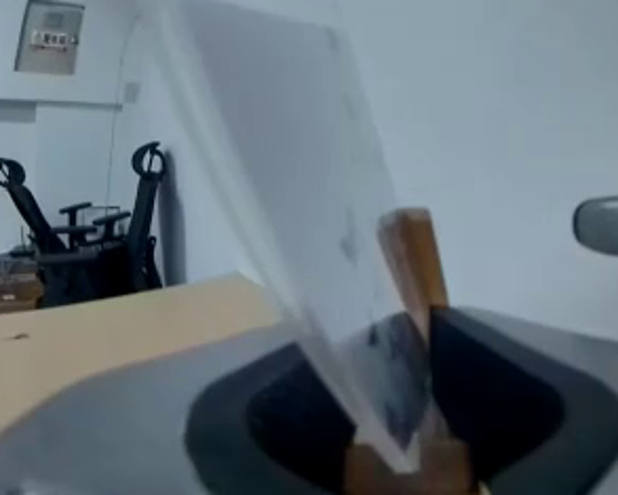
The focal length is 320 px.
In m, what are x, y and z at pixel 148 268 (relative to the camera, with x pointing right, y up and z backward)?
(-0.757, -0.122, -1.543)

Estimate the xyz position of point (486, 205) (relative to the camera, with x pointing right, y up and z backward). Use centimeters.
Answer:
(22.8, 4.6, -37.0)

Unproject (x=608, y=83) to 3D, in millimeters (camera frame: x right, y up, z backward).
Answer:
(320, 160, -214)

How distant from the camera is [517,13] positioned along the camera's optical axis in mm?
265

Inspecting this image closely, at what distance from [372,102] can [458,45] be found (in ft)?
0.581

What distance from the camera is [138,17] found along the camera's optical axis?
6.841 ft

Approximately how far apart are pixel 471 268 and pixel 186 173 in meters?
1.212

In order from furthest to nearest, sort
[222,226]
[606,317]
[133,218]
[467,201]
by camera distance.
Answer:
[133,218] → [222,226] → [467,201] → [606,317]

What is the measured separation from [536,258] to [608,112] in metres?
0.195

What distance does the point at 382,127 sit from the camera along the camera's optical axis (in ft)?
1.565

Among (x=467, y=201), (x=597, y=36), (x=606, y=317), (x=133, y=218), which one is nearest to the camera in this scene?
(x=597, y=36)

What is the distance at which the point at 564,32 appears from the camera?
9.10 inches

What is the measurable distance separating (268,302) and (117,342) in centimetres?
34.1

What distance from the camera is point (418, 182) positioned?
1.463 ft

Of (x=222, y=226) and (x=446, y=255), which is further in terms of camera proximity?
(x=222, y=226)

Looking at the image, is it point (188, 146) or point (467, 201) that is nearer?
point (467, 201)

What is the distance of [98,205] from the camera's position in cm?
242.6

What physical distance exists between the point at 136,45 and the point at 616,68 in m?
2.977

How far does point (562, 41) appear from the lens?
23.7cm

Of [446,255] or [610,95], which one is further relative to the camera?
[446,255]

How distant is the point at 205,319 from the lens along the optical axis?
73.0 centimetres

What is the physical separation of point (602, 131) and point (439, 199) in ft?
0.764

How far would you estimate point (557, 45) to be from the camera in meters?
0.242
